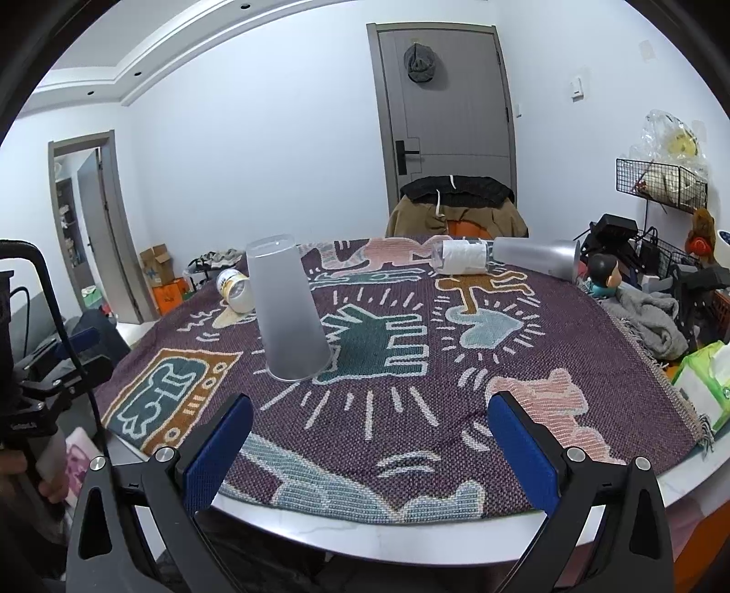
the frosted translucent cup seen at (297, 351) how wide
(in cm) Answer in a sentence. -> I'd say 6.3 centimetres.
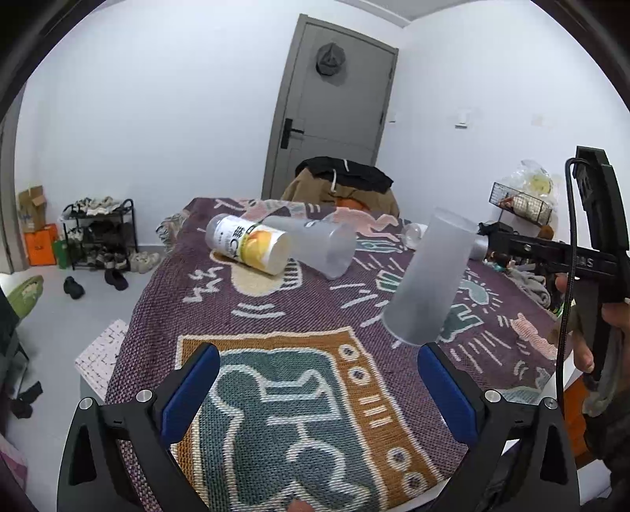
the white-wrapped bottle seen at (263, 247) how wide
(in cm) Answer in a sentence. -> I'd say 5.8 centimetres.
